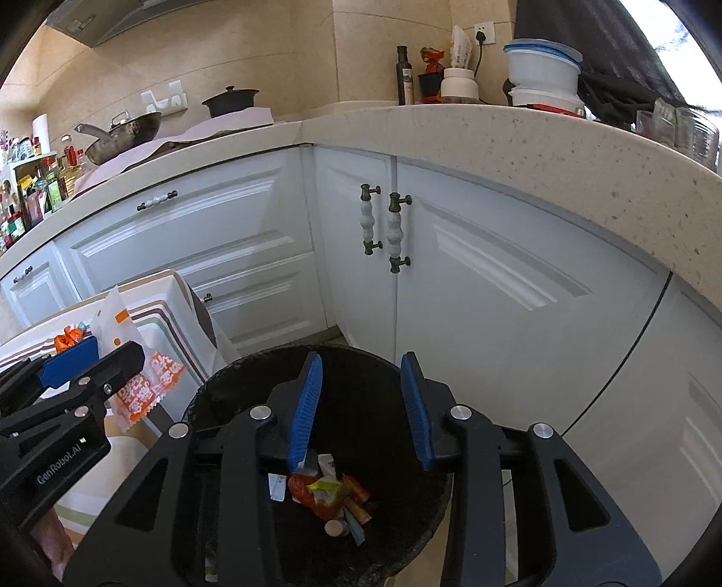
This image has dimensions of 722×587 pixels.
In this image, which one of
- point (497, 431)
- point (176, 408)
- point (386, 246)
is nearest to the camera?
point (497, 431)

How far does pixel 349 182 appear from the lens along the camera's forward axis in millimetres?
504

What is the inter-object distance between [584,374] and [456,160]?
21.5 centimetres

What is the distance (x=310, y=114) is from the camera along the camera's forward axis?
0.880 meters

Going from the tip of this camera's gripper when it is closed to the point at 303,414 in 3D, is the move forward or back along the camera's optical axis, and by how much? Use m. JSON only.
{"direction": "back", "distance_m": 0.049}

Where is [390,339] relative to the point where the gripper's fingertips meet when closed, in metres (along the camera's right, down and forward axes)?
(0.056, 0.061, 0.426)

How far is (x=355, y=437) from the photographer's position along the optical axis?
0.329 m

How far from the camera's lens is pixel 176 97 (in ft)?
2.329

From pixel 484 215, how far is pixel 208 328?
1.503ft

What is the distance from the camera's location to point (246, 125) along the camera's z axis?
1.903 ft

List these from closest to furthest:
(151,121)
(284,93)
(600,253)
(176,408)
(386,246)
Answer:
(600,253) → (176,408) → (386,246) → (151,121) → (284,93)

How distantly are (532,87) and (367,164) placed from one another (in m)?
0.405

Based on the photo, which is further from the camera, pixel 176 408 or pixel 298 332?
pixel 298 332

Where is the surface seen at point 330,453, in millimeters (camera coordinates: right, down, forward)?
(-46, 229, 344)

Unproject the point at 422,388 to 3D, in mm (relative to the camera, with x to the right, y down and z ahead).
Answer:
(21, 33, 90)

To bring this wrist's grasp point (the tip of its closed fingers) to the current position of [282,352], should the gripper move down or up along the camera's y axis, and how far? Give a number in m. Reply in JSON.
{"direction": "down", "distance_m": 0.036}

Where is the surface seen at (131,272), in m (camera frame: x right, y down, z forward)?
(-0.641, -0.051, 0.578)

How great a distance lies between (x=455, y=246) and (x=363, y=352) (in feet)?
0.513

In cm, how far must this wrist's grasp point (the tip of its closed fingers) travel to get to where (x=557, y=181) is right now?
15.9

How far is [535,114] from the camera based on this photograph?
4.81 inches

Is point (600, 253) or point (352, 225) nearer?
point (600, 253)

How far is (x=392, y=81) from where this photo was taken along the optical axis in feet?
2.196

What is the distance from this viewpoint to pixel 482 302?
0.925ft

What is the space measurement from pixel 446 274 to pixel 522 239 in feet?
0.418

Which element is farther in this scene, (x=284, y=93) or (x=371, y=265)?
(x=284, y=93)

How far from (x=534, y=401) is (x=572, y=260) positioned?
0.156 meters

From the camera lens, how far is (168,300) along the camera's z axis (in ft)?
1.013
